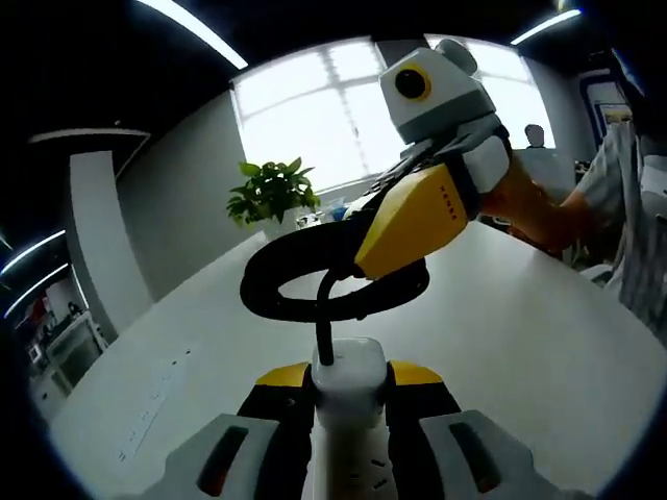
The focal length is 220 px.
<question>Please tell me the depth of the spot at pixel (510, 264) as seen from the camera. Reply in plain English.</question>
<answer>The estimated depth of the spot at pixel (510, 264) from the camera is 26.4 centimeters.</answer>
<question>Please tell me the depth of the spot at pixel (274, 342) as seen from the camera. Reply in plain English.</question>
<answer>The estimated depth of the spot at pixel (274, 342) from the camera is 26.8 centimeters.</answer>
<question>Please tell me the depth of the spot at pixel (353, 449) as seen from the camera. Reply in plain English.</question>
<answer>The estimated depth of the spot at pixel (353, 449) from the camera is 11.1 centimeters.</answer>
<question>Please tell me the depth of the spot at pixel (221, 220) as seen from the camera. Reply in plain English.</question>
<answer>The estimated depth of the spot at pixel (221, 220) from the camera is 215.8 centimeters.</answer>
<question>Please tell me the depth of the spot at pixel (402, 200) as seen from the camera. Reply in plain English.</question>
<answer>The estimated depth of the spot at pixel (402, 200) from the camera is 6.8 centimeters.</answer>
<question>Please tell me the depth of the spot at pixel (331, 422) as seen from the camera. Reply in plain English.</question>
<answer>The estimated depth of the spot at pixel (331, 422) from the camera is 9.2 centimeters.</answer>
